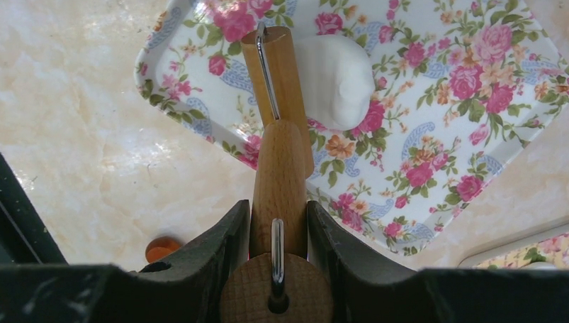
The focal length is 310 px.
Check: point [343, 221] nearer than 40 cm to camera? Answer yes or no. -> Yes
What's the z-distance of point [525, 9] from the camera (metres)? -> 0.223 m
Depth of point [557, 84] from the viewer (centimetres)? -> 25.8 cm
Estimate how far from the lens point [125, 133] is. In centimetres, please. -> 22.6 cm
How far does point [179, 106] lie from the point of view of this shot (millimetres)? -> 217 mm
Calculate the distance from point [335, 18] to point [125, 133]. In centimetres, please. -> 17.3 cm
